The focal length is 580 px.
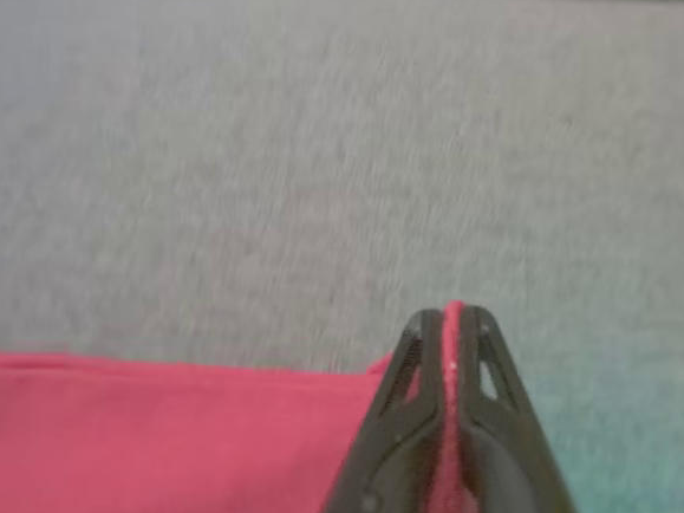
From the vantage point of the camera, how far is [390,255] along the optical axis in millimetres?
135

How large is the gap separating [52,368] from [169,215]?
4.3 centimetres

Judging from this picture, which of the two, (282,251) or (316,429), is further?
(282,251)

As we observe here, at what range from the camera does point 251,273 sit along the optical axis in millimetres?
138

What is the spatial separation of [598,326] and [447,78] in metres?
0.090

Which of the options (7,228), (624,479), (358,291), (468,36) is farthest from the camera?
(468,36)

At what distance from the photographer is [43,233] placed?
0.153m

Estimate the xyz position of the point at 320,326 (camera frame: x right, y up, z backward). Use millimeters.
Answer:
(-4, -15, -127)

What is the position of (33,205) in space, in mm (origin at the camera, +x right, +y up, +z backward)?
(-76, 13, -160)

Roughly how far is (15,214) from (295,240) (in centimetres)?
7.2

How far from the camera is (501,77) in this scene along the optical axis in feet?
0.559

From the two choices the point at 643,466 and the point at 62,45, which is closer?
the point at 643,466

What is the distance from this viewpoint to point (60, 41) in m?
0.207

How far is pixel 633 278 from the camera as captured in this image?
0.123 meters

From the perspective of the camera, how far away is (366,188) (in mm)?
148

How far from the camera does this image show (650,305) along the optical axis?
0.119m

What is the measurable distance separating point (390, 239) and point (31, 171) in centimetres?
9.8
